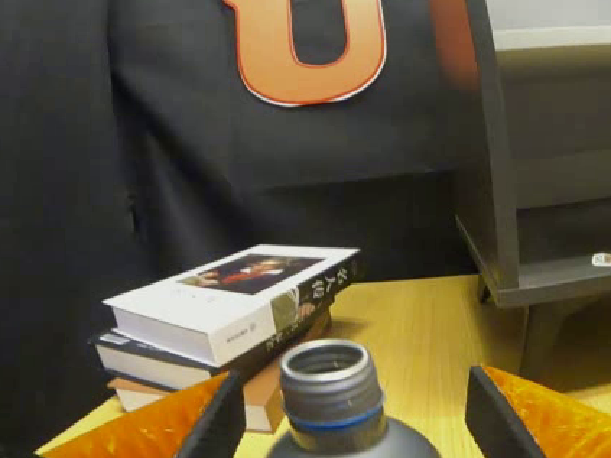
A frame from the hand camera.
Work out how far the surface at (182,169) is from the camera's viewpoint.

788mm

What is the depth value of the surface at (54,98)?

663mm

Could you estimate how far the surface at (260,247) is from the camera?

581mm

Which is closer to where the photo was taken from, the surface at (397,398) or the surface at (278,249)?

the surface at (397,398)

